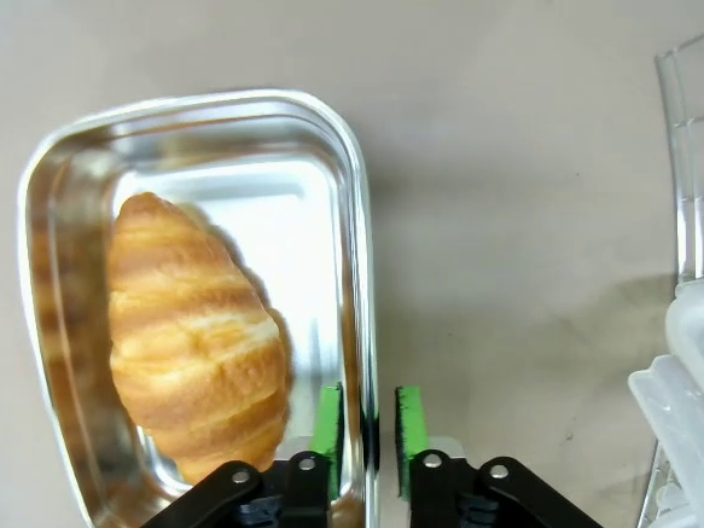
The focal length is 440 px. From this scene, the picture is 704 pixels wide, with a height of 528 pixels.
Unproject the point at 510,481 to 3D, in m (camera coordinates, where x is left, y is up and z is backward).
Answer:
(-0.037, -0.049, -0.088)

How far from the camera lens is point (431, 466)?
96mm

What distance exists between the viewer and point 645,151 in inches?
5.96

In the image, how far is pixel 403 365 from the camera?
0.174 m

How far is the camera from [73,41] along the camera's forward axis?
181mm

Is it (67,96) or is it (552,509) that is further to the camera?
(67,96)

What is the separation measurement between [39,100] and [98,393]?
0.161 metres

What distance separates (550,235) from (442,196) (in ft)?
0.149

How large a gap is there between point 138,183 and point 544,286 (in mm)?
170

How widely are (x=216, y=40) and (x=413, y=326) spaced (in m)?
0.149

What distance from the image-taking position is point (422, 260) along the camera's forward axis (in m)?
0.169

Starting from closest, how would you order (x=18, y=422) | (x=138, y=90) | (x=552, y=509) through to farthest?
(x=552, y=509), (x=138, y=90), (x=18, y=422)

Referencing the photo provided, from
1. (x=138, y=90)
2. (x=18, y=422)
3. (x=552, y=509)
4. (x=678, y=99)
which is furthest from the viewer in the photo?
(x=18, y=422)

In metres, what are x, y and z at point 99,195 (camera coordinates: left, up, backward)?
(0.105, 0.030, -0.162)

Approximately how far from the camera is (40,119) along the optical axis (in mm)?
187

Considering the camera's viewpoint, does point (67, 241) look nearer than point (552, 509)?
No

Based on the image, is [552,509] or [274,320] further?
[274,320]

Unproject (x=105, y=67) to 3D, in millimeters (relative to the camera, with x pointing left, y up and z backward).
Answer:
(120, 99, -179)

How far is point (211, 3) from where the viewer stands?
0.169 meters

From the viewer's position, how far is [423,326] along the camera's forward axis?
0.172 meters

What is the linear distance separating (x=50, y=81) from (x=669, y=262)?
31.5 cm

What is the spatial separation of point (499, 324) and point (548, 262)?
31 mm

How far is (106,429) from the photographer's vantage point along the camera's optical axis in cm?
16.4
